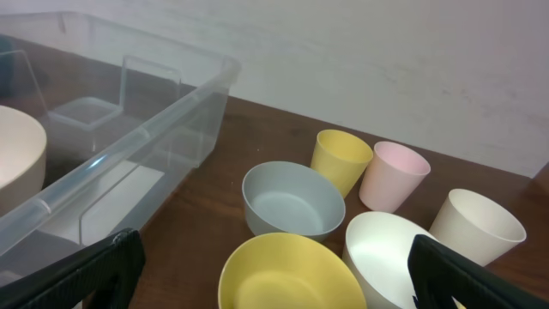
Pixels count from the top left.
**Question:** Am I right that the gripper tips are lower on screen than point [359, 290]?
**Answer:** No

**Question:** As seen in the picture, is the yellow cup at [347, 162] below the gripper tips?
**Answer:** No

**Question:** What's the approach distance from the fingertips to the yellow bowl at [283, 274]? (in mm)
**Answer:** Around 125 mm

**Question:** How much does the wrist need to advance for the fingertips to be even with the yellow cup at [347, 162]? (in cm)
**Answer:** Around 22.8 cm

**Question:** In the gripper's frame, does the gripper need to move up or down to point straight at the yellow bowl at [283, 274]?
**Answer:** Down

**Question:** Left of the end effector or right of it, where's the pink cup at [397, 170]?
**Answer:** Right

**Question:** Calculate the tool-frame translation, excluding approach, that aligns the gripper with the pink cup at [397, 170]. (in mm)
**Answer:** 153 mm to the right, then 90 mm down

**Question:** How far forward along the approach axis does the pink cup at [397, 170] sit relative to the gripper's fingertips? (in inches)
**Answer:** Around 9.1 in

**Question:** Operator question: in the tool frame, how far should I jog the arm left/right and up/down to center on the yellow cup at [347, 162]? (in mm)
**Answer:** 89 mm to the right, then 78 mm down

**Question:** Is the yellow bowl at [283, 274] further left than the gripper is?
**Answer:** No

